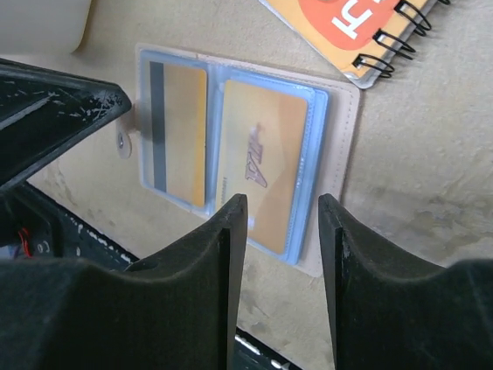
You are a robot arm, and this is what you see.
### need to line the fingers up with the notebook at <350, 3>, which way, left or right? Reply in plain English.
The side of the gripper that the notebook at <350, 3> is on is the right.

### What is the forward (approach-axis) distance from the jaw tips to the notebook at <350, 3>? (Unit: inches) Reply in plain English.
For the fingertips to be even with the notebook at <350, 3>, the arm must advance 2.1in.

